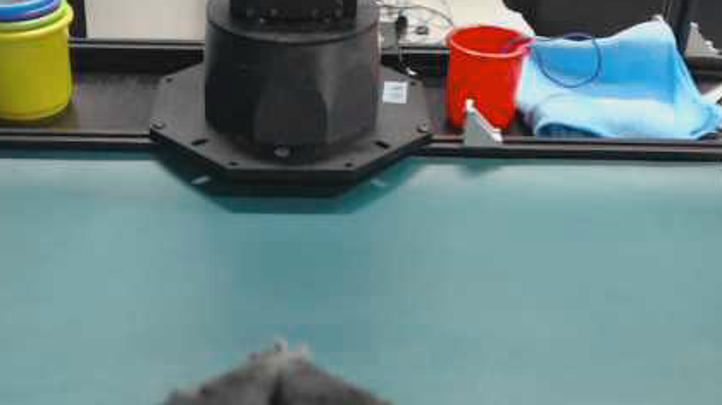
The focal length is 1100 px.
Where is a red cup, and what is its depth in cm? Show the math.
Position in the image: (486, 73)
Edges: (448, 73), (519, 78)
Size in the image = sqrt((519 - 448)^2 + (78 - 73)^2) = 71 px
True size: about 4.6 cm
Depth = focal length * true size / size in the image = 1100 * 4.6 / 71 = 71.3 cm
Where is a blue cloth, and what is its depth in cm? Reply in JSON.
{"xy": [616, 83], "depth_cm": 77.0}
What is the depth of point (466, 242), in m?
0.62
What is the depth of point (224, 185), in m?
0.66
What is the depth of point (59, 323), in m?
0.55
